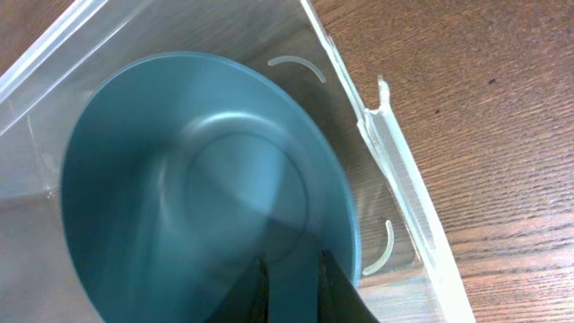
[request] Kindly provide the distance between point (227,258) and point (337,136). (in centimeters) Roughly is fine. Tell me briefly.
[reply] They're about 11 cm apart.
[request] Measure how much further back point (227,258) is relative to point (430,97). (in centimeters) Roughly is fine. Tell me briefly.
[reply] The gap is 4 cm.
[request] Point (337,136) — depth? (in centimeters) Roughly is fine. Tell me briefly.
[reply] Point (337,136) sits about 18 cm away.
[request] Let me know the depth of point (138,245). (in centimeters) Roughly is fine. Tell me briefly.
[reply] 19 cm, roughly.
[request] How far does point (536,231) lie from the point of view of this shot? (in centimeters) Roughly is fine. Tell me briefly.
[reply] Estimated at 15 cm.
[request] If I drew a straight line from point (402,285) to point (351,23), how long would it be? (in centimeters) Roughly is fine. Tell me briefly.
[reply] I'd say 16 cm.
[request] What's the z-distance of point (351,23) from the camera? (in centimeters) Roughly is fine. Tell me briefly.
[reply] It's roughly 17 cm from the lens.
